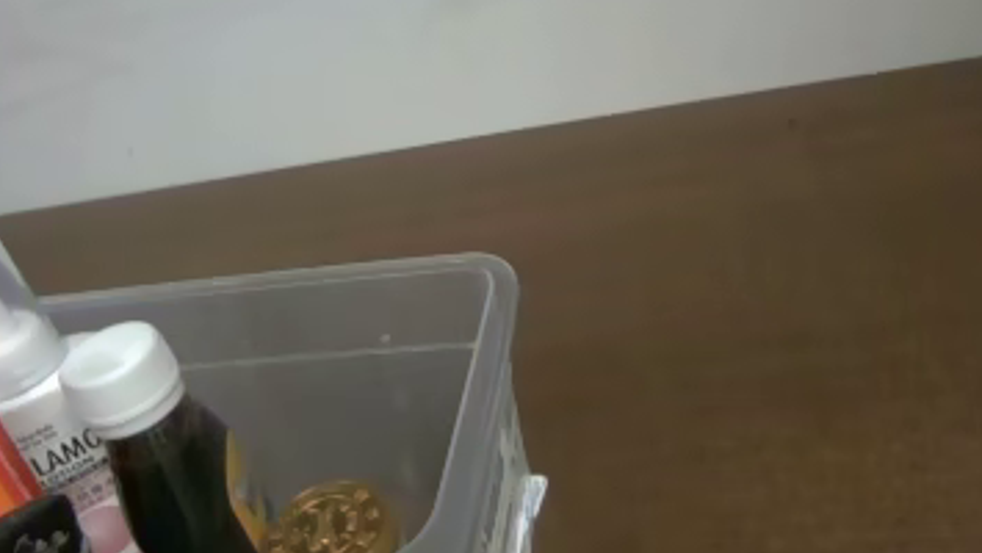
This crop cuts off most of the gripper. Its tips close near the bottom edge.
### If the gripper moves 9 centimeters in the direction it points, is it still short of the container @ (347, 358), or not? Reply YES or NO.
YES

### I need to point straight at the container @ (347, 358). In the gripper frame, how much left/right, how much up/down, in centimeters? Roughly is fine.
Left: 6 centimeters and down: 11 centimeters

